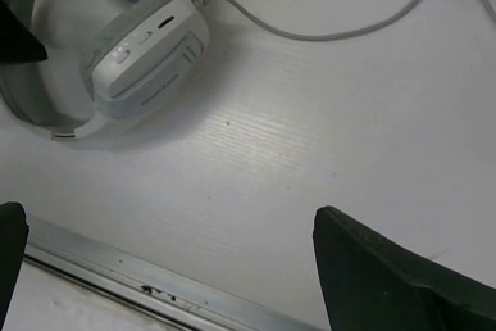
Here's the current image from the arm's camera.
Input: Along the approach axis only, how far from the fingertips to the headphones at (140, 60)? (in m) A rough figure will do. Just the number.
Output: 0.21
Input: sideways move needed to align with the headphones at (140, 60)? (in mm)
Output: left by 30
